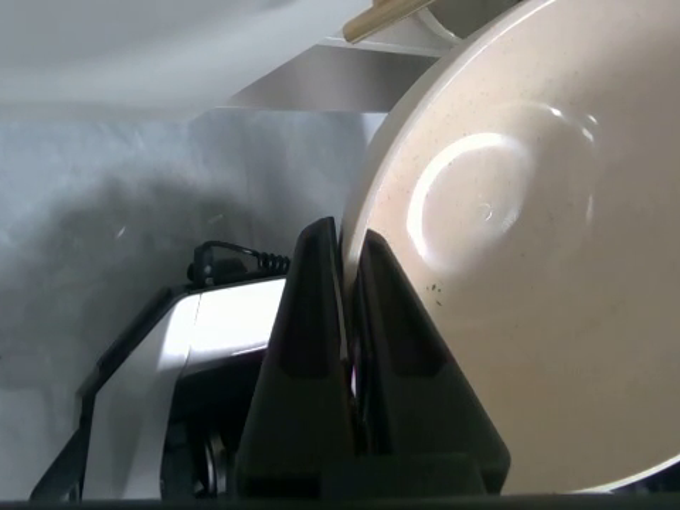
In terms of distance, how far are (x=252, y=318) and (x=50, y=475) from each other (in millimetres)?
290

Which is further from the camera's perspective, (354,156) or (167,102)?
(354,156)

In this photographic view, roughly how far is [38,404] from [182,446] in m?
0.275

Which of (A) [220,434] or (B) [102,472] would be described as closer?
(B) [102,472]

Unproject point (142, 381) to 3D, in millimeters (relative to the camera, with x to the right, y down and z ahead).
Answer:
(-230, 147, 518)

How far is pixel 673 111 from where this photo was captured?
0.513 feet

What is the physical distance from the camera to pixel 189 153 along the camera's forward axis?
29.26 inches

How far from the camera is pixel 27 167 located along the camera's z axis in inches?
24.53

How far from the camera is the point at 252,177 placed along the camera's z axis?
2.652 feet

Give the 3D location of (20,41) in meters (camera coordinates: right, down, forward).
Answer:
(-0.168, -0.112, 0.230)

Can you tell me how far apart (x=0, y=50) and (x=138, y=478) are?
0.472 metres

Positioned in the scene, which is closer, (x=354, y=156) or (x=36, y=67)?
(x=36, y=67)

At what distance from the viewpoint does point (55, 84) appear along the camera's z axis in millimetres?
327

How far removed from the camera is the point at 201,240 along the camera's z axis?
0.772 meters

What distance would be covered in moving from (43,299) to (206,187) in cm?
30.2

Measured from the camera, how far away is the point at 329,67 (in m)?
0.715

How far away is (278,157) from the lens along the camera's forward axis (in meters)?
0.830
